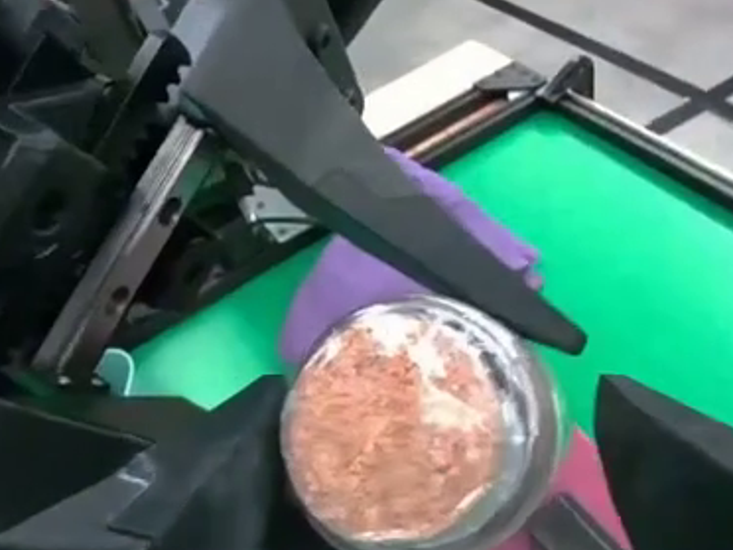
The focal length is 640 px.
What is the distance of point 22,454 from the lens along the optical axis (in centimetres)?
10.1

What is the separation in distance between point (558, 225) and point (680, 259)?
0.11 metres

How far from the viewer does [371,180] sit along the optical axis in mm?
109

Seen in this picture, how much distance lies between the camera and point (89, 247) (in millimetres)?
124

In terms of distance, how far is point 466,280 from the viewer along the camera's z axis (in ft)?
0.35

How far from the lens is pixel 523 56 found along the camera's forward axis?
8.013 feet

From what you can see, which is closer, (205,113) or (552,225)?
(205,113)

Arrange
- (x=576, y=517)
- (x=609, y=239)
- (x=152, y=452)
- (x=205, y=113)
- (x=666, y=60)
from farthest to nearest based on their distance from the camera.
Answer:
(x=666, y=60)
(x=609, y=239)
(x=576, y=517)
(x=205, y=113)
(x=152, y=452)

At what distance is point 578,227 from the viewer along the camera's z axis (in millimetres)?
571

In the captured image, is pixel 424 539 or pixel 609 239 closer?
pixel 424 539

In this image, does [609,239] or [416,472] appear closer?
[416,472]

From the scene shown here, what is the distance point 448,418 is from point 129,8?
0.46 meters

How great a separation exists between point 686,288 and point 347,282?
0.28m

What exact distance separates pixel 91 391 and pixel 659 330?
44.9 centimetres

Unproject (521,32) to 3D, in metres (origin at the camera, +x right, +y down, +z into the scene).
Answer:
(0.618, -0.963, 2.561)

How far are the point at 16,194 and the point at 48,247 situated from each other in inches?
0.55

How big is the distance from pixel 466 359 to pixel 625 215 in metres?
0.53

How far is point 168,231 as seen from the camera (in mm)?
130

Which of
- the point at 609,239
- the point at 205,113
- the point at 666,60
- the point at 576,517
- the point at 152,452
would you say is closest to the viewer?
the point at 152,452

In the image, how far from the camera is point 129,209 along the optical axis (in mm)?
127

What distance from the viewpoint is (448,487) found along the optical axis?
79 mm

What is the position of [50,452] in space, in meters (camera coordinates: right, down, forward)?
(-0.049, 0.028, 0.101)

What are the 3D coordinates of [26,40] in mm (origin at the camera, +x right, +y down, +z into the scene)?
(-55, -38, 108)
